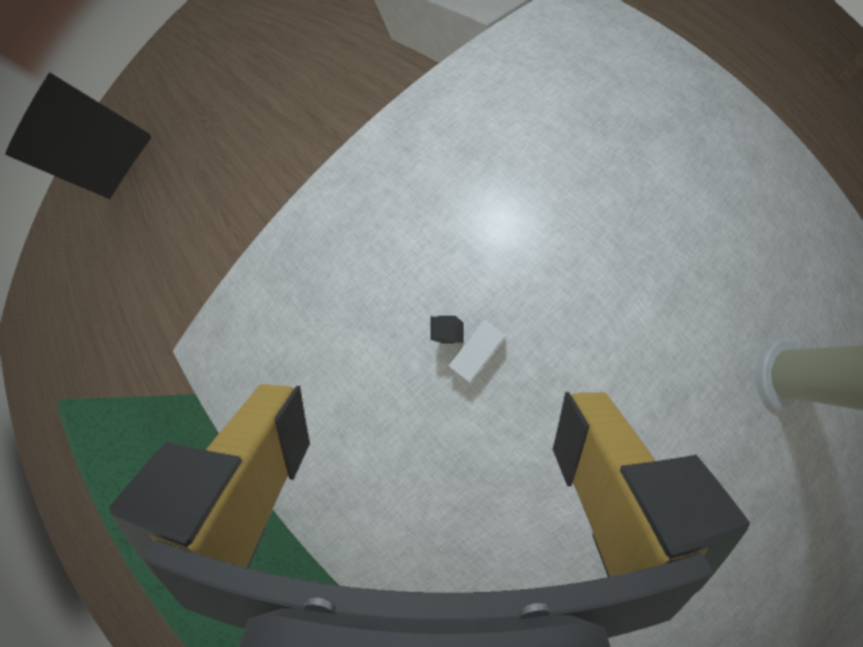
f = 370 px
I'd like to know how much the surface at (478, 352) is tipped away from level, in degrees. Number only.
0
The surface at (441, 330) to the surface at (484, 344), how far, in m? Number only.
0.048
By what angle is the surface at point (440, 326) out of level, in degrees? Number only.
0
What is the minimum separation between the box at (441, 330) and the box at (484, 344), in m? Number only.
0.007
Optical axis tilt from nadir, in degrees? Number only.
14
